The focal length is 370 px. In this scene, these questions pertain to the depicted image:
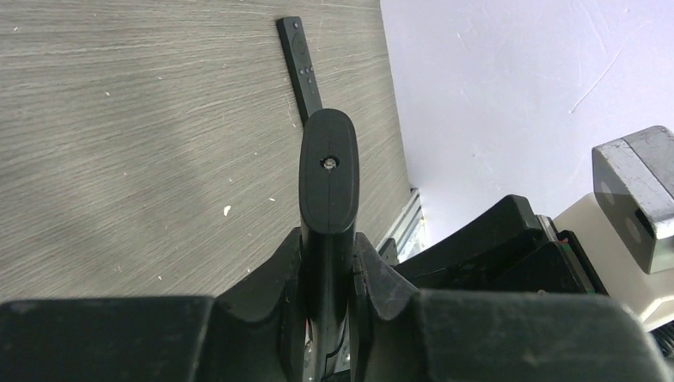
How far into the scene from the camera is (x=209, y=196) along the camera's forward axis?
311 millimetres

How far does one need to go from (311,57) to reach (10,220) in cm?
36.0

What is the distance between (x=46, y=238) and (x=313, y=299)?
185 millimetres

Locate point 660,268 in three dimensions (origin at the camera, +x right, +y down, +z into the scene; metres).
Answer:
(0.118, 0.028, 0.136)

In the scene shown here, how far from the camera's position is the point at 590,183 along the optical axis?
0.696 meters

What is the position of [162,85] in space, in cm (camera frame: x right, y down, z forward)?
(-13.2, -7.9, 27.6)

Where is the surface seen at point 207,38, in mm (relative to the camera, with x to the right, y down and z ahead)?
(-112, -132, 318)

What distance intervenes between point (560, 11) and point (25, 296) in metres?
0.770

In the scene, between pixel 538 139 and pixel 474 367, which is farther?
pixel 538 139

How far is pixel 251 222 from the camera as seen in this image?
0.357 meters

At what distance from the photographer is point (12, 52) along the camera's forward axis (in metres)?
0.195

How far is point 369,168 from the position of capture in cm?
61.3

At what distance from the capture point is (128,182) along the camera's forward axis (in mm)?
249

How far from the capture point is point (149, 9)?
268 millimetres

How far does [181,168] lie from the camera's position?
28.8cm

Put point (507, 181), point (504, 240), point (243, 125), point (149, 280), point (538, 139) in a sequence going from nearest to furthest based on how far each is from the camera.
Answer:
point (504, 240)
point (149, 280)
point (243, 125)
point (538, 139)
point (507, 181)

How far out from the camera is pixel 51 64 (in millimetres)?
211

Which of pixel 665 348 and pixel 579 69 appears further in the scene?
pixel 579 69

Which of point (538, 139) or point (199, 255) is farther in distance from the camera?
point (538, 139)

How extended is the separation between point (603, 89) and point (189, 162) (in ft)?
2.240

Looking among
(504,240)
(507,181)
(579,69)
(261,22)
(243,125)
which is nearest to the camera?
(504,240)

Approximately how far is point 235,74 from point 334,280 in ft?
0.974

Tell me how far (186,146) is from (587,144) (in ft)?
2.266
